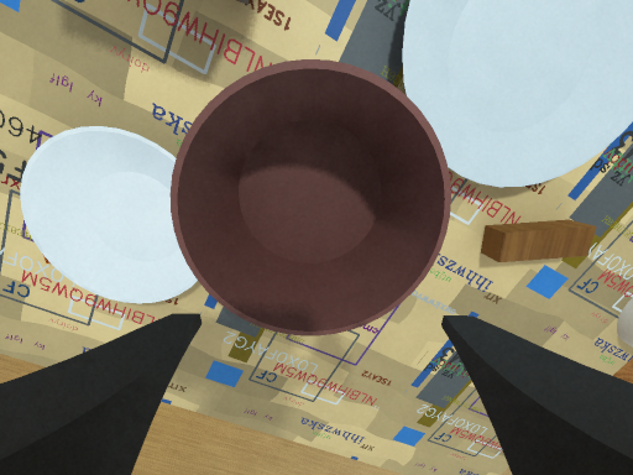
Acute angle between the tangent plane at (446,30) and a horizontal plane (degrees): 22
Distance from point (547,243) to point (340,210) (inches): 7.1
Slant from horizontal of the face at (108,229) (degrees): 0
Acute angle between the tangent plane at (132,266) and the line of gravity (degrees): 61
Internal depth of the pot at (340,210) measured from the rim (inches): 3.1
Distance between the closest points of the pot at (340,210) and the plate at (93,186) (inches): 0.4
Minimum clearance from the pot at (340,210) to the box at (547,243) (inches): 3.8
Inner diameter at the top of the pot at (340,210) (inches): 5.4
